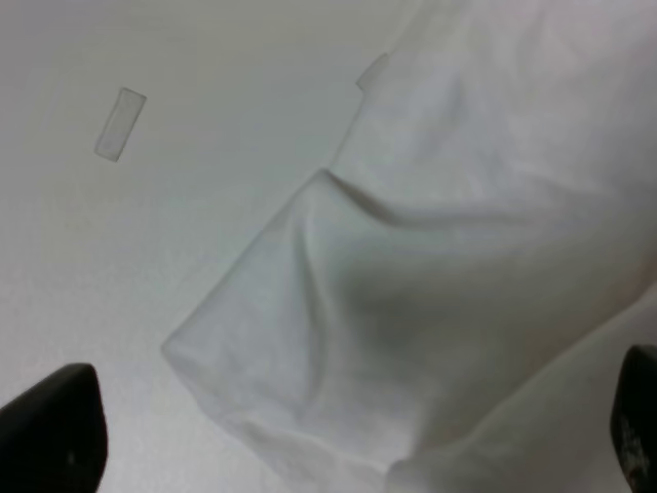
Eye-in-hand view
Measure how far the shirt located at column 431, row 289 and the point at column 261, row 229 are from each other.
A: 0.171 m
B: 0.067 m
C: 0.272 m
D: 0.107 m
B: 0.067 m
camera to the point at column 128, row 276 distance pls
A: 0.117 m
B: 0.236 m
B: 0.236 m
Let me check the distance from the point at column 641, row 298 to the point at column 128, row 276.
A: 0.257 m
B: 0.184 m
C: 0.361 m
B: 0.184 m
